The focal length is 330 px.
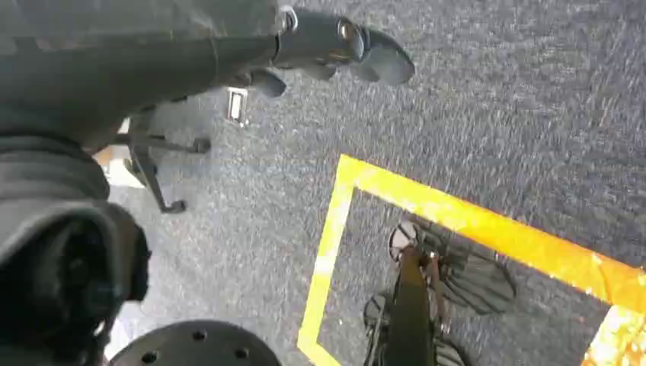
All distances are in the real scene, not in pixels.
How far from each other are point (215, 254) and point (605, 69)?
2.579 feet

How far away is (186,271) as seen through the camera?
894 millimetres

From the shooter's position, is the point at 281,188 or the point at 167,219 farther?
the point at 167,219

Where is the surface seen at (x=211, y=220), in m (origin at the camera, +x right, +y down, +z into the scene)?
(-0.295, 0.080, 0.809)

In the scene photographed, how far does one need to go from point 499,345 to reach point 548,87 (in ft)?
1.028

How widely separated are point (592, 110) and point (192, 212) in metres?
0.838

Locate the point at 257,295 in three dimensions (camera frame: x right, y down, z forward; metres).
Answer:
(-0.158, 0.232, 0.709)

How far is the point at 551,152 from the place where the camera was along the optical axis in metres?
0.370

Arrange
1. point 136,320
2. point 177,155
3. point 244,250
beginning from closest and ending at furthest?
point 244,250, point 177,155, point 136,320

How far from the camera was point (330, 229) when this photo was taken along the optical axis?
575mm

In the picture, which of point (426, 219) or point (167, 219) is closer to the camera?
point (426, 219)

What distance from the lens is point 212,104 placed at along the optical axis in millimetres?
789

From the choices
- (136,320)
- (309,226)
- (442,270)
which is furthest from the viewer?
(136,320)

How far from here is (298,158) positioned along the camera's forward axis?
24.34 inches

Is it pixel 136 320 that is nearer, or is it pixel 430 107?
pixel 430 107

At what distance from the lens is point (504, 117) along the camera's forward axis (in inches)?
15.62

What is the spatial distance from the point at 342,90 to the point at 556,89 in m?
0.300

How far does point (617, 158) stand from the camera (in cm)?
33.9

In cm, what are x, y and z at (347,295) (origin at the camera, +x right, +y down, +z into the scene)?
(2.8, 18.1, 55.5)

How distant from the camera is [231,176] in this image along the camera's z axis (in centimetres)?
75.3

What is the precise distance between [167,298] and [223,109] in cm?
60.1

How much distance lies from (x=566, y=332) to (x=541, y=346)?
0.107 feet

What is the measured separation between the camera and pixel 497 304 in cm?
40.0
